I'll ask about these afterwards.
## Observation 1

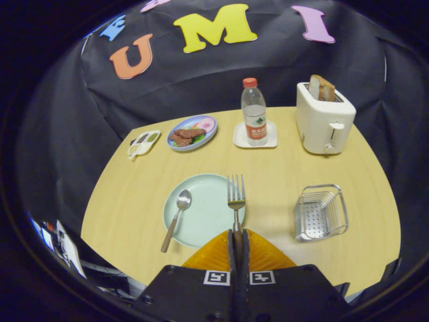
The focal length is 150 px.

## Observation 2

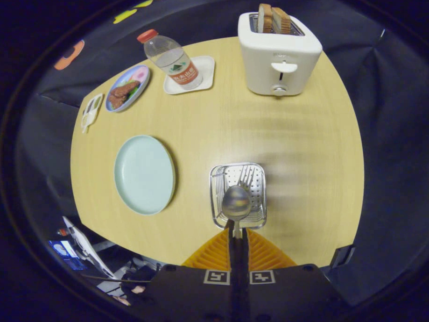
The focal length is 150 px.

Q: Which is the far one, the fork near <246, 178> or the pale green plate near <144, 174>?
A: The pale green plate sits farther back.
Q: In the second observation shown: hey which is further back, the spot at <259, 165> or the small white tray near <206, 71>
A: The more distant is the small white tray near <206, 71>.
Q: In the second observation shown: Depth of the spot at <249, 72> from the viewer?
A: Roughly 218 mm from the viewpoint.
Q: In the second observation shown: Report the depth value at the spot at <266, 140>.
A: Maybe 292 mm.
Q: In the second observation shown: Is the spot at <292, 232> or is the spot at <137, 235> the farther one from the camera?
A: The farther one is the spot at <137, 235>.
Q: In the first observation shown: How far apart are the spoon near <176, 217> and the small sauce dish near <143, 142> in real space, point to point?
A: It's about 474 mm.
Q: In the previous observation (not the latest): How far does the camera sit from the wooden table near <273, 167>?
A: Roughly 382 mm.
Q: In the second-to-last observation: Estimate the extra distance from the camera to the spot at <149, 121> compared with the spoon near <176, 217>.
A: 569 mm.
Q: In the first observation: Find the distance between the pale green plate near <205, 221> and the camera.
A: I'd estimate 327 mm.
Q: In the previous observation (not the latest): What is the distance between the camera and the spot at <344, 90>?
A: Roughly 454 mm from the viewpoint.
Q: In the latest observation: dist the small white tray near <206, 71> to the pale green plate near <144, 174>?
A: Estimated: 343 mm.
